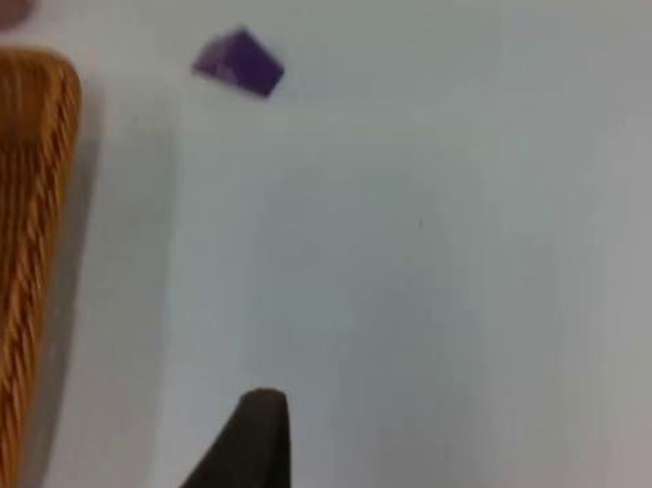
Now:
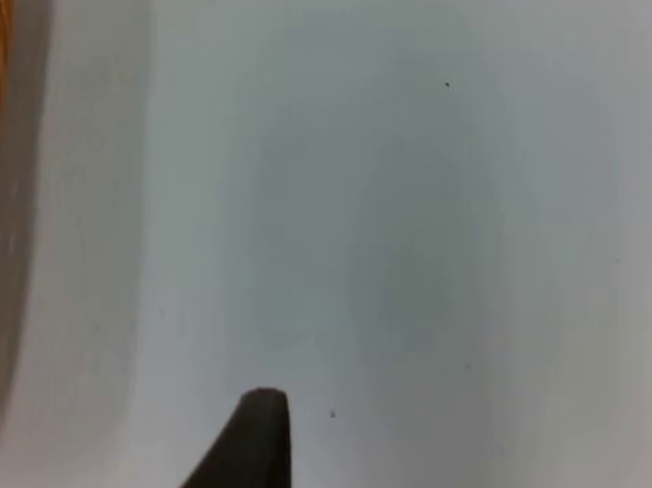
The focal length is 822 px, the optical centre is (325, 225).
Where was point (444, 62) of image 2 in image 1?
[416, 205]
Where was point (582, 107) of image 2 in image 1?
[531, 239]
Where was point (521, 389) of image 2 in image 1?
[490, 476]
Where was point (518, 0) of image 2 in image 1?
[475, 157]
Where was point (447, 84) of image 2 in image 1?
[419, 222]
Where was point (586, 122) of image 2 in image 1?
[535, 251]
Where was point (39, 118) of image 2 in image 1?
[82, 252]
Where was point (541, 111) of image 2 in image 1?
[498, 243]
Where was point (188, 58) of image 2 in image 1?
[206, 204]
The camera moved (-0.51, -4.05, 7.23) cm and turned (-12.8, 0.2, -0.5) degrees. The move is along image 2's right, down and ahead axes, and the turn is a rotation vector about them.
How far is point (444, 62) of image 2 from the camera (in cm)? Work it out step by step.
Same point in image 1: (416, 205)
Lens distortion: small
With the camera's turn undone = (416, 205) rotated by (12.8, -0.2, 0.5) degrees = (417, 18)
Shift in y = 18 - 62 = -44 px
Pixels from centre = 18 - 225 = -207 px
Depth = (focal length · move down - pixels from centre · move ahead) / shift = (822 · (-4.05) - (-207) · 7.23) / (-44) = (-3329.1 - (-1496.61)) / (-44) = -1832.49 / (-44) = 41.6 cm
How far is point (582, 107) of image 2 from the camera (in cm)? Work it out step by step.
Same point in image 1: (531, 239)
Lens distortion: small
With the camera's turn undone = (531, 239) rotated by (12.8, -0.2, 0.5) degrees = (533, 55)
Shift in y = 55 - 107 = -52 px
Pixels from centre = 55 - 225 = -170 px
Depth = (focal length · move down - pixels from centre · move ahead) / shift = (822 · (-4.05) - (-170) · 7.23) / (-52) = (-3329.1 - (-1229.1)) / (-52) = -2100 / (-52) = 40.4 cm
